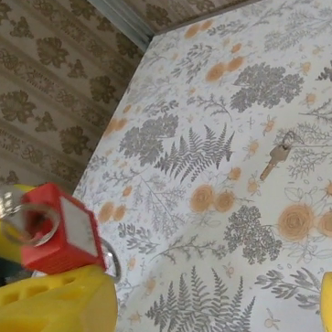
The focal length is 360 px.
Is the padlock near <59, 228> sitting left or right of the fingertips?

Left.

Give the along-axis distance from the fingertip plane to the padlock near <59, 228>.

6.5 cm.

